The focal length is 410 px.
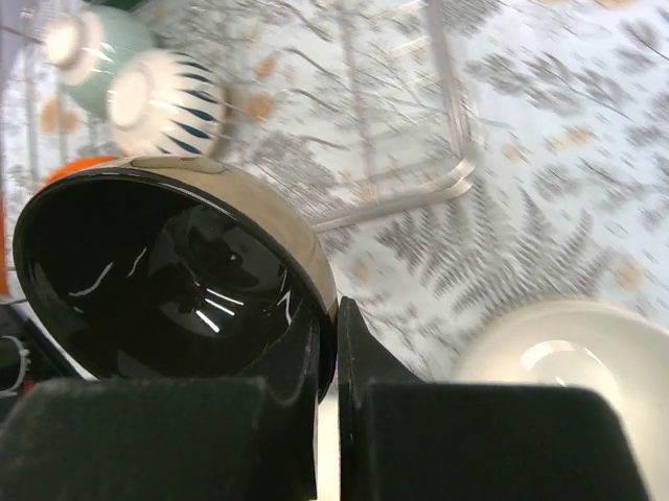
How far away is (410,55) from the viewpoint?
1.058 feet

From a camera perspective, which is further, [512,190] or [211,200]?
[512,190]

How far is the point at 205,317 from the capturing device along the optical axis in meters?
0.18

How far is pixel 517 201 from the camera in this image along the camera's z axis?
0.927 feet

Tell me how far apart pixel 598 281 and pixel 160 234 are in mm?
258

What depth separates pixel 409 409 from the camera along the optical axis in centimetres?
3.3

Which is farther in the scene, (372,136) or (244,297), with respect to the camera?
(372,136)

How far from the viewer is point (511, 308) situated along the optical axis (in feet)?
0.92

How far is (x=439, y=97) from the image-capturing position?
311 millimetres

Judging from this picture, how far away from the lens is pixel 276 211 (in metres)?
0.12

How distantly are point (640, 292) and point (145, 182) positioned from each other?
0.920ft

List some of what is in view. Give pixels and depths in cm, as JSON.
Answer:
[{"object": "dish rack", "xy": [450, 177], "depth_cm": 30.3}, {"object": "black bowl", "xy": [168, 271], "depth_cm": 17.4}, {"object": "pale green bowl", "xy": [89, 53], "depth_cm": 37.1}, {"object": "striped bowl", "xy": [168, 104], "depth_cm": 32.6}, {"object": "white bowls", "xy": [564, 356], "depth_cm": 25.2}]

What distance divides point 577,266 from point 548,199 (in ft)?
0.16

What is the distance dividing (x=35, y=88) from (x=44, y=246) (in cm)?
54.0

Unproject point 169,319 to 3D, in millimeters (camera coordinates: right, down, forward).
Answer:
(-71, 28, 175)

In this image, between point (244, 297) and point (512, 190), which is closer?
point (244, 297)

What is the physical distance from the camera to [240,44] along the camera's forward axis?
394 mm

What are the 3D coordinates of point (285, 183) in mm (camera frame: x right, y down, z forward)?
(-43, -63, 361)
